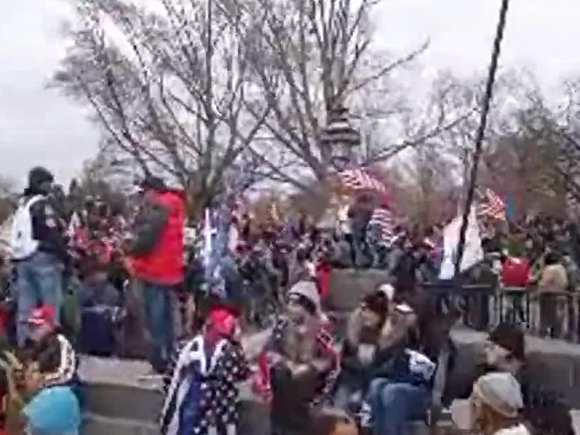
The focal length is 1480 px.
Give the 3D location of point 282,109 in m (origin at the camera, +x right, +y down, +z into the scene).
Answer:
(-0.25, -3.46, 47.29)

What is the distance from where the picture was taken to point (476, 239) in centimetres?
1386

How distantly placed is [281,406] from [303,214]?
119 feet

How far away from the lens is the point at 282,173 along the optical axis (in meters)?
48.9

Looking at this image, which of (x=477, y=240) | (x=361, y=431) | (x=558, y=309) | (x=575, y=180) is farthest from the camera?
(x=575, y=180)

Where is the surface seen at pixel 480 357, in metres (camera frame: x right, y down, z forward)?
(1.57, 1.15, 12.20)

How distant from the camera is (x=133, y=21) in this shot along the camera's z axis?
167 ft

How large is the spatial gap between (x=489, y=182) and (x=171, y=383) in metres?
54.9

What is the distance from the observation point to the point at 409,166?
78019 mm

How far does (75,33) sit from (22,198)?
40155mm

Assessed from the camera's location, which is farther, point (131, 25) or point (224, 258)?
point (131, 25)

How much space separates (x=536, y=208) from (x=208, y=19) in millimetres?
25329

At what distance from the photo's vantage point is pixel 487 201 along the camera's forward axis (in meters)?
19.5

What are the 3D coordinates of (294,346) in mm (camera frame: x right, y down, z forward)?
(31, 914, 10498)

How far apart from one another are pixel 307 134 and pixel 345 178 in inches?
1079

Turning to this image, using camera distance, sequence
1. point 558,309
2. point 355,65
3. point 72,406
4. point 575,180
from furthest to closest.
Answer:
point 575,180, point 355,65, point 558,309, point 72,406

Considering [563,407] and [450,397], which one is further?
[450,397]

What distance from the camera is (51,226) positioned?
42.3 feet

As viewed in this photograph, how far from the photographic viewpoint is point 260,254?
2714 cm

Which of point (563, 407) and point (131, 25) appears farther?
point (131, 25)

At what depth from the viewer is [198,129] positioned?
5150 cm

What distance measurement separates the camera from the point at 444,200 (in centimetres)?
7126

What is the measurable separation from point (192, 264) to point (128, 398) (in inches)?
262
